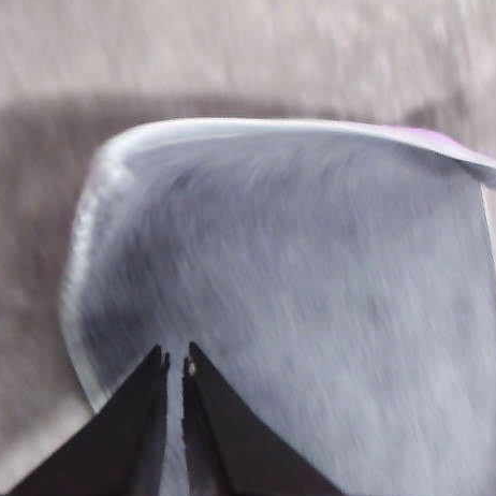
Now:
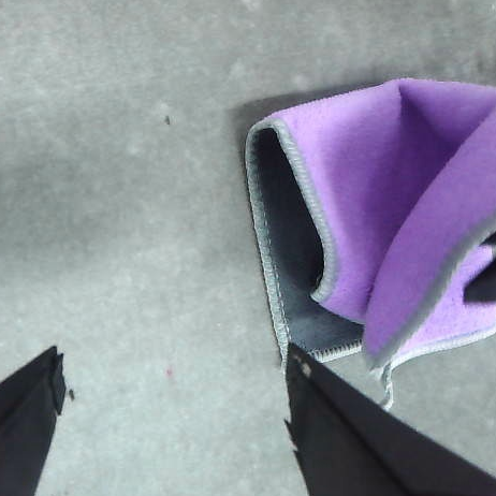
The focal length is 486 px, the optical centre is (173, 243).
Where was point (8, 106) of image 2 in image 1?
out of view
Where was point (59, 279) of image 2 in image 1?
out of view
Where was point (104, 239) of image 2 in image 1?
out of view
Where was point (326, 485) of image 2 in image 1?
on the gripper
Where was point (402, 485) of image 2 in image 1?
on the gripper
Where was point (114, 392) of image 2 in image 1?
out of view
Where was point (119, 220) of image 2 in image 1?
out of view
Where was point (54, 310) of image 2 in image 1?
out of view
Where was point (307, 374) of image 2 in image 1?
on the gripper
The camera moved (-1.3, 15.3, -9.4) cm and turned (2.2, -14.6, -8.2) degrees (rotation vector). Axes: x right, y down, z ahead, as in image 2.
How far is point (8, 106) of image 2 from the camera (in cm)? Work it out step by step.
Same point in image 1: out of view, so can't triangulate
Depth by eye ~ 19.6 cm
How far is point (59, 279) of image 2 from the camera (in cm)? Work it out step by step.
Same point in image 1: out of view, so can't triangulate
Depth by eye ~ 20.5 cm
